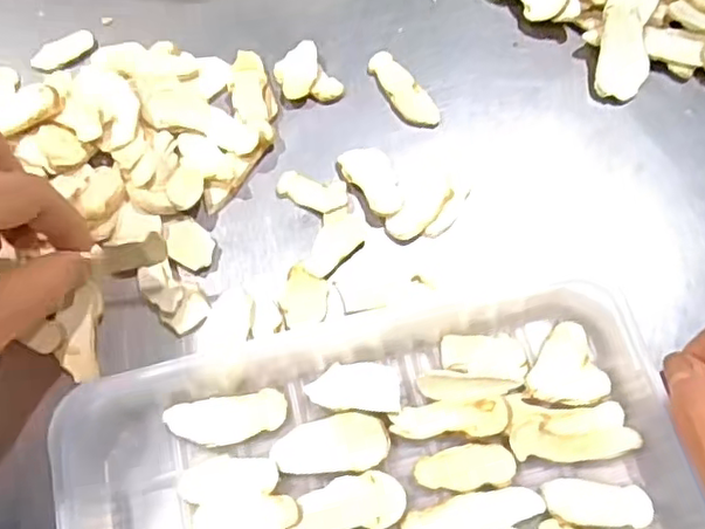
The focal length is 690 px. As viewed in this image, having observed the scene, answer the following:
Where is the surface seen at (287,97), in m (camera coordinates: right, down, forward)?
(-0.033, -0.083, 0.343)

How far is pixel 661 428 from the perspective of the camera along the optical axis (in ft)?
0.894

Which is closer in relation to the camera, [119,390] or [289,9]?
[119,390]

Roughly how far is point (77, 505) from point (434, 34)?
27.6 centimetres

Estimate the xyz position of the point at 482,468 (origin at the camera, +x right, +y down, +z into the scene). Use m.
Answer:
(0.052, 0.081, 0.275)

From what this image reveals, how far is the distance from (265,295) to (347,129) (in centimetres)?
9.7

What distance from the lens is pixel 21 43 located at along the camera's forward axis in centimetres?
35.4

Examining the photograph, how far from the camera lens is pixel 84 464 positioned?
265mm

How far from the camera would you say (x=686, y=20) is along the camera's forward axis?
34.9 centimetres

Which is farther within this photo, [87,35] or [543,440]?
[87,35]

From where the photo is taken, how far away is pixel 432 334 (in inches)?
11.49

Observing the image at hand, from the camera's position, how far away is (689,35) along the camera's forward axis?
351 millimetres

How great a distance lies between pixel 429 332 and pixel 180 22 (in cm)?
21.3

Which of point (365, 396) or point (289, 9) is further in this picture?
point (289, 9)

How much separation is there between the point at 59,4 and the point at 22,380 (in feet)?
0.667

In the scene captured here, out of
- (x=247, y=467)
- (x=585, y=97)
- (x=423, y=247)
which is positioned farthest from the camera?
(x=585, y=97)

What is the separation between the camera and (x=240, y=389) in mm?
288

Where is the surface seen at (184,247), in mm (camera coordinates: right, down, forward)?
(-76, -8, 311)

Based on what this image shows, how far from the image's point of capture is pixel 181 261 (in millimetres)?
308

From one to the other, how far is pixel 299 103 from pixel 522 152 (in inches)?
4.43

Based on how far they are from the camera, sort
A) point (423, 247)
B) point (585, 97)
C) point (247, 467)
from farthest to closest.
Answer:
1. point (585, 97)
2. point (423, 247)
3. point (247, 467)

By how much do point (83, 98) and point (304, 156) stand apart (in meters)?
0.107

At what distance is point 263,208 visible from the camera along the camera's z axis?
0.325 metres
